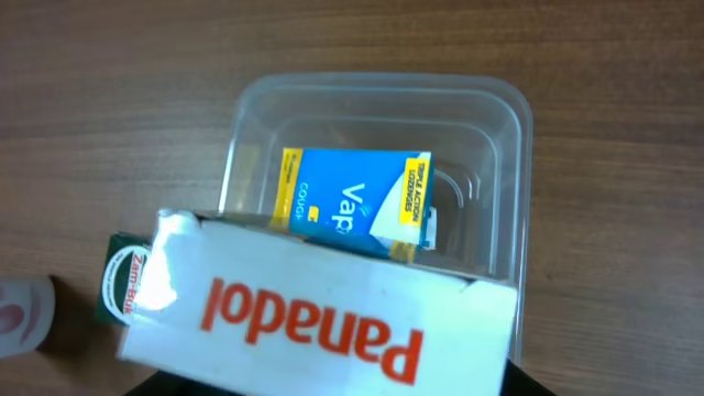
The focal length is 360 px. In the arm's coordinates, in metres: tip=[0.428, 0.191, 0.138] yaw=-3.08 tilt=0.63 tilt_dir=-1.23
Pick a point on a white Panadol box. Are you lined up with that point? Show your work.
White Panadol box: at (319, 314)
Where the gripper would land if lowered straight down: (348, 327)
Gap right in the image ≈ 0.004 m
Gap up in the image ≈ 0.010 m
Image right, in the arm's axes = (cos(yaw), sin(yaw)) = (cos(-3.08), sin(-3.08)) = (-0.998, -0.062)
Image up, in the arm's axes = (-sin(yaw), cos(yaw)) = (0.062, -0.998)
Move = gap right · image right + gap up · image up = 0.004 · (-0.998, -0.062) + 0.010 · (0.062, -0.998) = (-0.003, -0.010) m
New position = tip + move = (0.428, 0.191) + (-0.003, -0.010) = (0.425, 0.181) m
Distance to move = √((-0.003)² + (-0.010)²) = 0.010 m
Lined up (within 0.02 m)? 0.010 < 0.02, so yes
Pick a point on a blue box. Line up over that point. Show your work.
Blue box: at (352, 204)
Where the gripper would land if lowered straight down: (348, 327)
Gap right in the image ≈ -0.013 m
Gap up in the image ≈ 0.045 m
Image right, in the arm's axes = (cos(yaw), sin(yaw)) = (cos(-3.08), sin(-3.08)) = (-0.998, -0.062)
Image up, in the arm's axes = (-sin(yaw), cos(yaw)) = (0.062, -0.998)
Move = gap right · image right + gap up · image up = -0.013 · (-0.998, -0.062) + 0.045 · (0.062, -0.998) = (0.016, -0.044) m
New position = tip + move = (0.428, 0.191) + (0.016, -0.044) = (0.444, 0.147) m
Distance to move = √(0.016² + (-0.044)²) = 0.047 m
Lined up already (within 0.02 m)? 0.047 ≥ 0.02, so no
